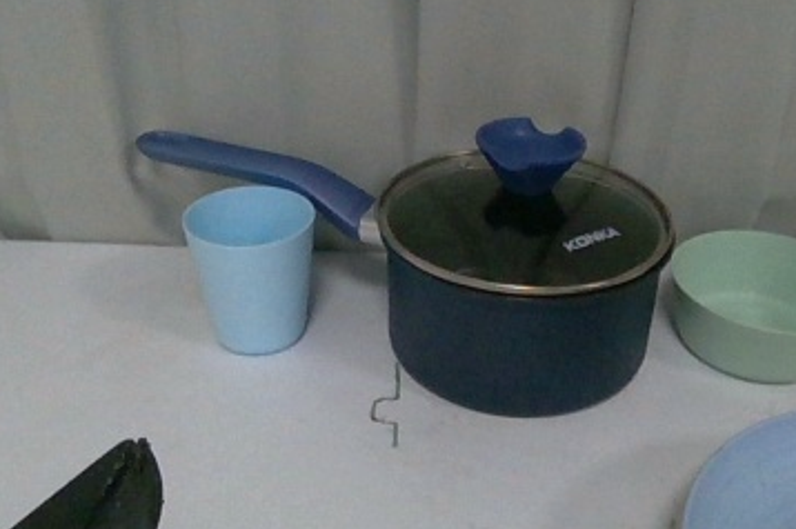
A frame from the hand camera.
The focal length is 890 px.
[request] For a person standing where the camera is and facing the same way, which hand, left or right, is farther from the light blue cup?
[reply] Right
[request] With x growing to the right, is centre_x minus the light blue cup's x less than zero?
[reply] No
